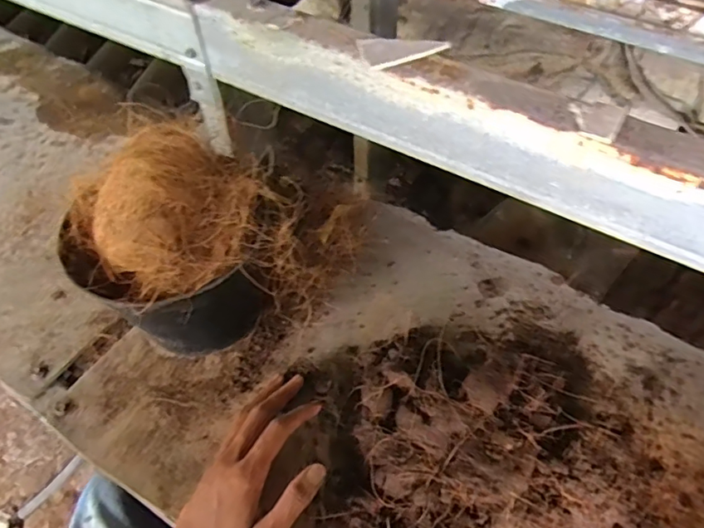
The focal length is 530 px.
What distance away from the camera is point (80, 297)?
1.871 feet

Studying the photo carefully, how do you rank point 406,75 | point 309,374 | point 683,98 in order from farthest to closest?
point 683,98 > point 309,374 > point 406,75

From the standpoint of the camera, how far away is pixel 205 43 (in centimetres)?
47.6

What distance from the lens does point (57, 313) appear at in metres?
0.56

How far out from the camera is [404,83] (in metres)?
0.39

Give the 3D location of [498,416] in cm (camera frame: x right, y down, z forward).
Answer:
(12.0, 12.5, 43.5)

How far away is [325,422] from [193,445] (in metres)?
0.12

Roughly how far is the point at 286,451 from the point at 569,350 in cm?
28.2

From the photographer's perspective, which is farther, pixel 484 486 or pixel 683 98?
pixel 683 98

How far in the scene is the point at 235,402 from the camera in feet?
1.61

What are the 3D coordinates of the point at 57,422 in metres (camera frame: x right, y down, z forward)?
(-0.270, 0.146, 0.485)

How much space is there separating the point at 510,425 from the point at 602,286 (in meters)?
0.47

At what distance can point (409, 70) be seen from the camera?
0.39m

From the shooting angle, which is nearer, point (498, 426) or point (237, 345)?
point (498, 426)

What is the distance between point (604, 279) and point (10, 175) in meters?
0.85

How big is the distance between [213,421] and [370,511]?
0.531 ft

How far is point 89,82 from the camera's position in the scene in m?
0.79

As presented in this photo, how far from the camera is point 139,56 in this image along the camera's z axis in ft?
4.27

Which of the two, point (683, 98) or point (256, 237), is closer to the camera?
point (256, 237)

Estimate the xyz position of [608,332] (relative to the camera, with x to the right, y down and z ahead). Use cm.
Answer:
(25.3, 6.8, 52.3)

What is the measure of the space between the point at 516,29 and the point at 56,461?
118.0 centimetres

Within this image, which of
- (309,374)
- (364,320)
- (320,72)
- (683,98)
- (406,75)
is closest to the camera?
(406,75)

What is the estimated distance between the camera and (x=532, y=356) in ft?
1.64
